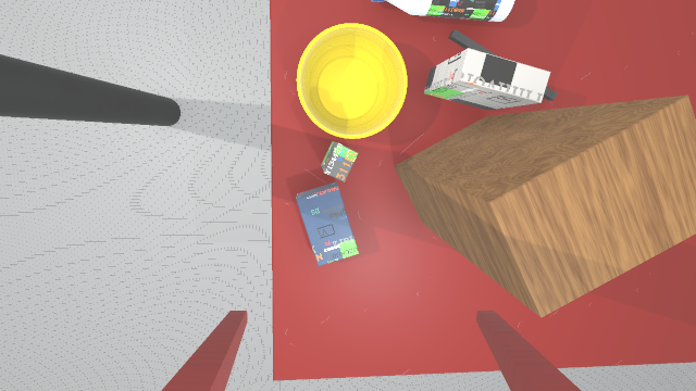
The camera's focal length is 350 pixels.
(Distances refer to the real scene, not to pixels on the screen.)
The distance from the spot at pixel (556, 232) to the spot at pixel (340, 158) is 19.7 cm.
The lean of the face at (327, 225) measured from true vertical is 90 degrees.
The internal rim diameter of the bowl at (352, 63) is 11.0 cm.
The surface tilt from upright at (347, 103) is 90 degrees.
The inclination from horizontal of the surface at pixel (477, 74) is 0 degrees.
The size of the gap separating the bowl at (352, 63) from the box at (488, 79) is 3.7 cm.
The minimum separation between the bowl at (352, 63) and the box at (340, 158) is 0.6 cm.
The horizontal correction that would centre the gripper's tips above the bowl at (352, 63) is 12.4 cm.
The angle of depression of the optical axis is 79 degrees.
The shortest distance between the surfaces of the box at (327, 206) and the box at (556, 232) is 7.7 cm.
